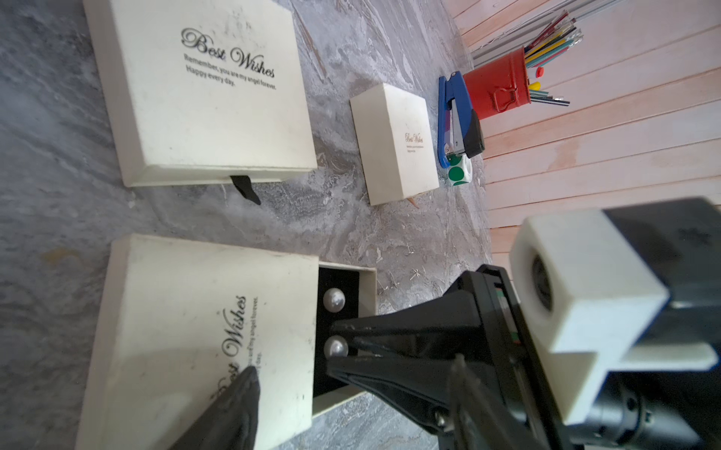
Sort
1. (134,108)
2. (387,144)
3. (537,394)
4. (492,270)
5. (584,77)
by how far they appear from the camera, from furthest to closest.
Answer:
(584,77) > (387,144) > (492,270) > (537,394) > (134,108)

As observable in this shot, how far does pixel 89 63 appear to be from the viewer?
0.098m

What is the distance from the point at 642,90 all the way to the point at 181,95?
0.828 meters

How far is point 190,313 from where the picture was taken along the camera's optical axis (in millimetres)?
86

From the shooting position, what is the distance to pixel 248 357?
100mm

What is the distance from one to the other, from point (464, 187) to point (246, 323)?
478 millimetres

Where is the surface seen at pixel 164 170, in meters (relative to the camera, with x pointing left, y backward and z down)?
(0.066, -0.088, -0.020)

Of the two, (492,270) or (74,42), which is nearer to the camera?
(74,42)

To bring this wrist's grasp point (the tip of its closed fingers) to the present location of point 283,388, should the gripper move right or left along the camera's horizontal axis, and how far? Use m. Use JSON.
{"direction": "left", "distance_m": 0.031}

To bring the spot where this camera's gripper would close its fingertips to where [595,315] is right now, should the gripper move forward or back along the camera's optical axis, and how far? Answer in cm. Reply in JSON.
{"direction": "back", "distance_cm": 3.1}

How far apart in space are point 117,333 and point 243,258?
41mm

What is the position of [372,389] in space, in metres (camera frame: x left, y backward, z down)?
(-0.010, -0.138, 0.081)

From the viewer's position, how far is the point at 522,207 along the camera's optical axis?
660 millimetres

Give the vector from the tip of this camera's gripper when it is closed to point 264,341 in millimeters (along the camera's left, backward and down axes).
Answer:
(37, -10, -7)

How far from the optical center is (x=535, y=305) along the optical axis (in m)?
0.082

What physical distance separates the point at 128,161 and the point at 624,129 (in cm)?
82.8

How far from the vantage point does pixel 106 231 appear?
0.098 meters

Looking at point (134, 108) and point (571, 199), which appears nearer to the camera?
point (134, 108)

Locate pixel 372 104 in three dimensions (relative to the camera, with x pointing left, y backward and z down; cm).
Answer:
(-1.6, -21.3, -10.0)

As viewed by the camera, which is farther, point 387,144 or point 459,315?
point 387,144

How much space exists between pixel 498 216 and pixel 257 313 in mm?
737

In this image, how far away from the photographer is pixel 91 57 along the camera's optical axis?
0.099m

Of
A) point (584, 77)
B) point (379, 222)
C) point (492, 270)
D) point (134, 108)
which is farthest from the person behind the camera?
point (584, 77)

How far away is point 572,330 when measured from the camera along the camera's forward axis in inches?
2.70

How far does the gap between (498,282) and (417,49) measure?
346 mm

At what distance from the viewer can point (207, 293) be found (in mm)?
91

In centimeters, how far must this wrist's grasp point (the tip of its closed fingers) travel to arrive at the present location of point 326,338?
5.8
